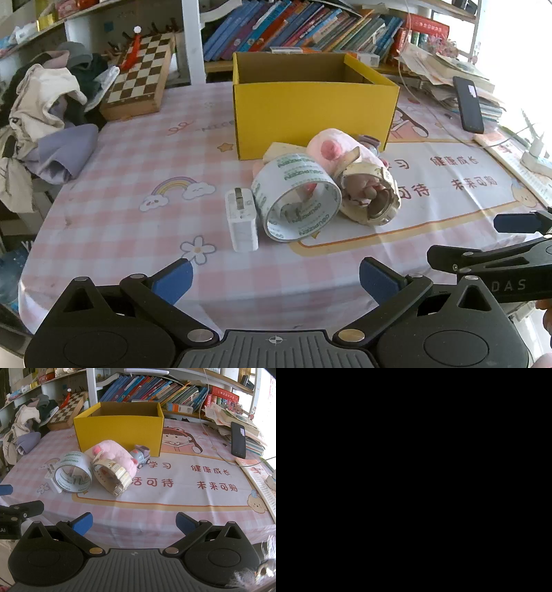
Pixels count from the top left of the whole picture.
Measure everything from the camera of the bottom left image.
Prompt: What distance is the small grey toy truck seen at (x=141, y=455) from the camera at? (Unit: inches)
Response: Approx. 12.1 in.

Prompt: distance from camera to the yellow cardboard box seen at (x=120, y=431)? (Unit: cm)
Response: Approx. 31.2 cm.

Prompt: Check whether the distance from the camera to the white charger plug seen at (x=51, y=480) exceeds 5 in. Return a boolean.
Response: True

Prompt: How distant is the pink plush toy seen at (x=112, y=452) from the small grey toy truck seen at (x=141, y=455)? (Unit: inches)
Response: Approx. 3.2 in.

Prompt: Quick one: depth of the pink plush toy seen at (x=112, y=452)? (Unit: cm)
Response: Approx. 25.7 cm.

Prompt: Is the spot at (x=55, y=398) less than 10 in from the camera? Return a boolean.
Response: False

